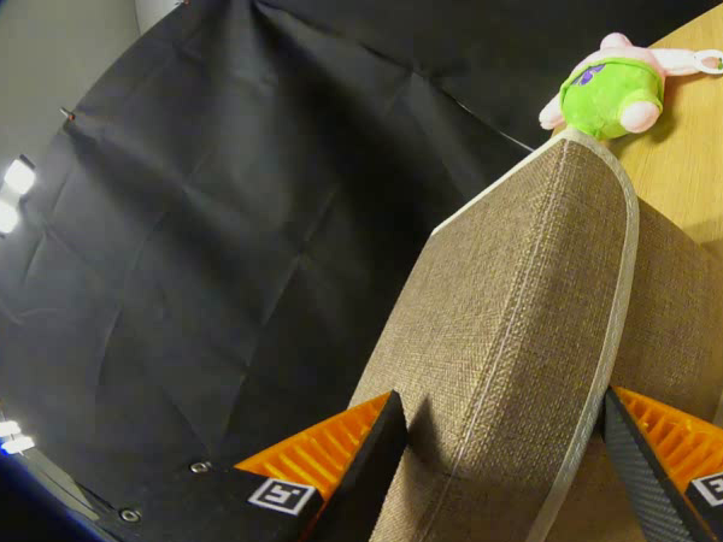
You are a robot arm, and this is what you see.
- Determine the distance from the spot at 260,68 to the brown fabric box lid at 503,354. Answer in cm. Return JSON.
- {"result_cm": 125.4}
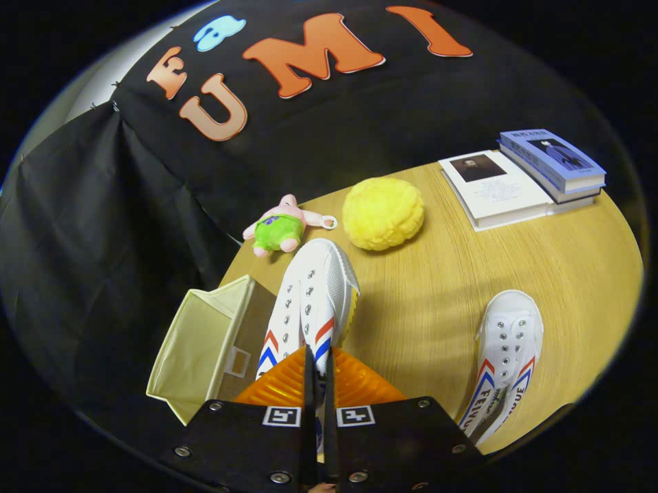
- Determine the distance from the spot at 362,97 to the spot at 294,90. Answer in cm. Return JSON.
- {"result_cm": 22.5}
